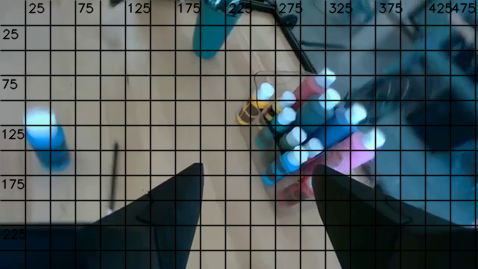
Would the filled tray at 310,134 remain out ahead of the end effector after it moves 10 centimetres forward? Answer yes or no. Yes.
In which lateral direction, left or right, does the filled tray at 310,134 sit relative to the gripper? right
